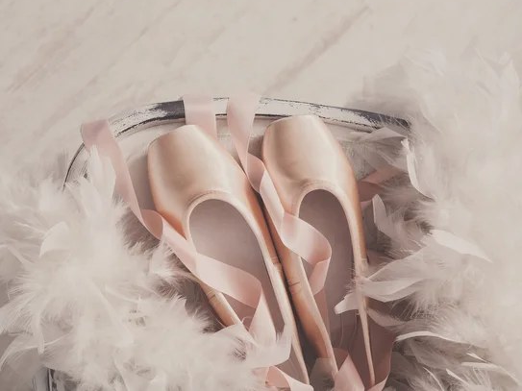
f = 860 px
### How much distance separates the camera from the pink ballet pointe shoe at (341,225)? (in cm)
I'd say 67.2 cm.

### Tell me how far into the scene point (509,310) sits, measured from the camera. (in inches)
Looks like 23.7 in.

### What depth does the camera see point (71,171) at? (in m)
Close to 0.644 m.

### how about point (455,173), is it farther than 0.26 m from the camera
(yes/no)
Yes

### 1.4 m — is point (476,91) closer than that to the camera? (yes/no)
Yes

